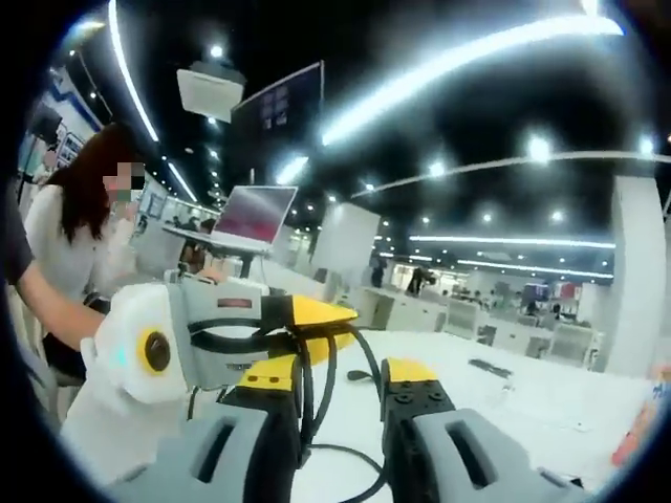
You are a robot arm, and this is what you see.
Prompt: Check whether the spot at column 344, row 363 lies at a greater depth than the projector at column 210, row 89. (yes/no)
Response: no

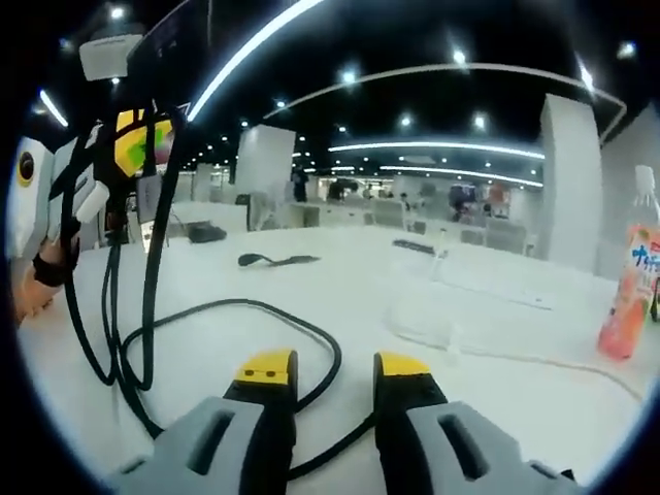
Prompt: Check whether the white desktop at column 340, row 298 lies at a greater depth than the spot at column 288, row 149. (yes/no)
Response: no

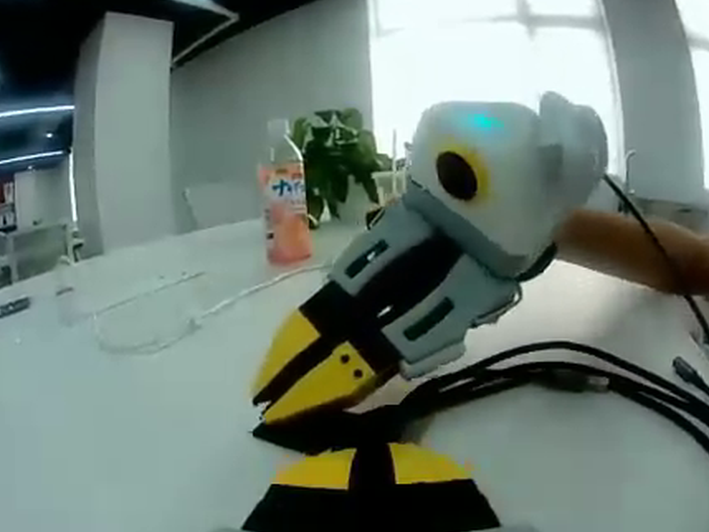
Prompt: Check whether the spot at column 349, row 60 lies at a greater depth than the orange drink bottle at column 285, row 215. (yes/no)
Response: yes

